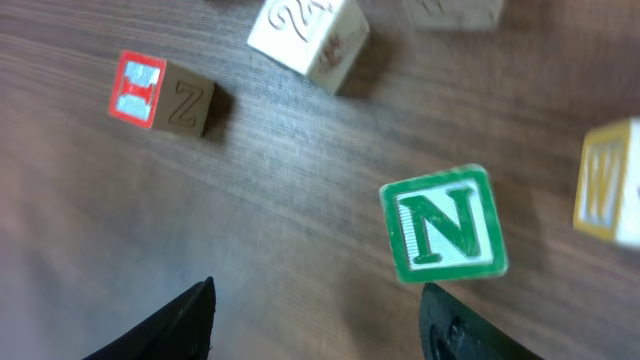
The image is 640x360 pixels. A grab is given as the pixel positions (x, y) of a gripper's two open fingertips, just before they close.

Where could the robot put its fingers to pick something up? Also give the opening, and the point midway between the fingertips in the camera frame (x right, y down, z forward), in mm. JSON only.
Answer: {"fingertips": [[368, 230], [527, 204]], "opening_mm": 53, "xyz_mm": [43, 14, 112]}

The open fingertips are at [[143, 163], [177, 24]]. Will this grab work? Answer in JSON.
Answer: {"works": true}

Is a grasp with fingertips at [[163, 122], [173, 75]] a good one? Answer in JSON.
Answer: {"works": false, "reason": "too_narrow"}

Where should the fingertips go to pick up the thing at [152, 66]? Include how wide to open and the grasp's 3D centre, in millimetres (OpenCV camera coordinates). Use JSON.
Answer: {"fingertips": [[161, 168], [196, 30]], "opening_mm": 69, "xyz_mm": [-68, -38, 158]}

